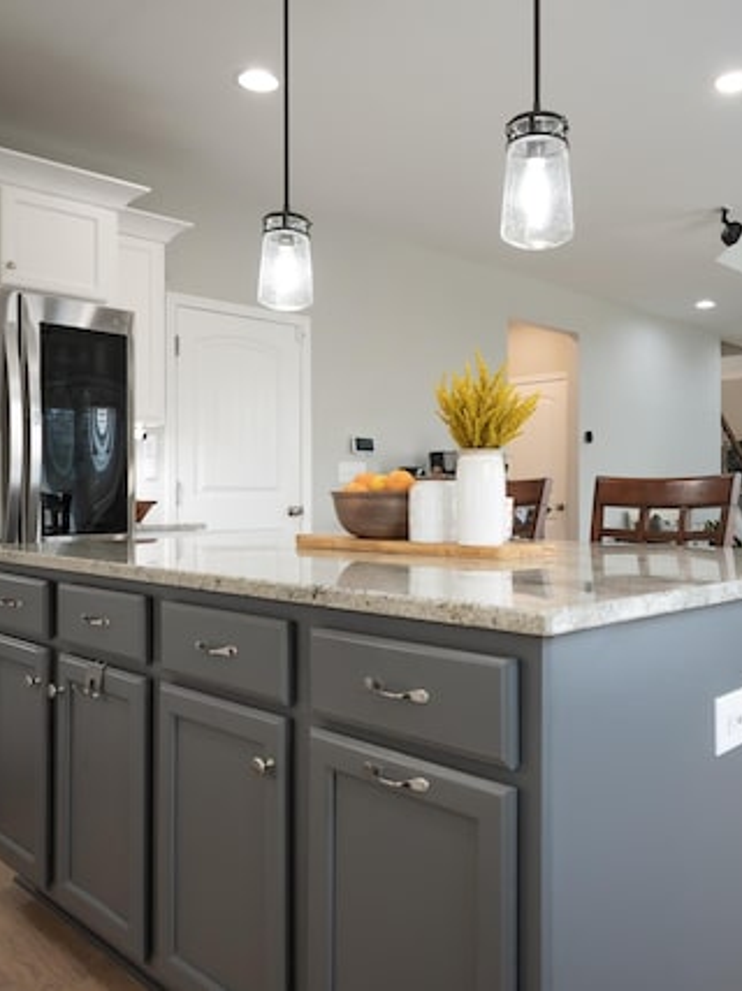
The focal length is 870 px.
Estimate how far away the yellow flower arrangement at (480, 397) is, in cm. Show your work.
Edges: (446, 376), (516, 438)
Actual size ≈ 20.1 cm
Size in the image = sqrt((516 - 446)^2 + (438 - 376)^2) = 94 px
Depth = focal length * actual size / size in the image = 870 * 20.1 / 94 = 186.0 cm
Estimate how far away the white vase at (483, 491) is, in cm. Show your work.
Edges: (483, 448), (483, 547)
Actual size ≈ 21.6 cm
Size in the image = 547 - 448 = 99 px
Depth = focal length * actual size / size in the image = 870 * 21.6 / 99 = 189.8 cm
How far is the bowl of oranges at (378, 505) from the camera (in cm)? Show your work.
Edges: (333, 504), (409, 504)
Actual size ≈ 19.2 cm
Size in the image = 409 - 333 = 76 px
Depth = focal length * actual size / size in the image = 870 * 19.2 / 76 = 219.8 cm
